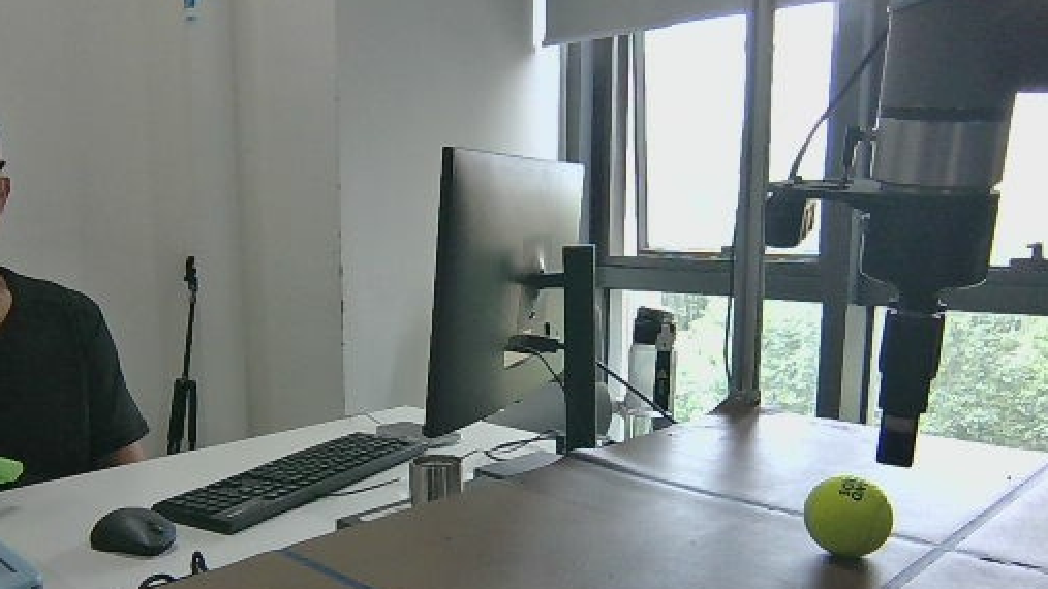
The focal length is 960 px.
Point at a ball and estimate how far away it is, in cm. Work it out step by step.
Position in the image: (848, 511)
Endpoints: (848, 476), (848, 556)
Apparent span = 556 − 476 = 80 px
Actual span ≈ 6.5 cm
Depth = focal length × actual span ÷ apparent span = 960 × 6.5 ÷ 80 = 78.0 cm
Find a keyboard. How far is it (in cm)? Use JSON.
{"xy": [284, 484], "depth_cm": 130.5}
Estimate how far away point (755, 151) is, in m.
1.266
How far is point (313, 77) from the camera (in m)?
2.412
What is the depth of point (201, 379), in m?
2.797
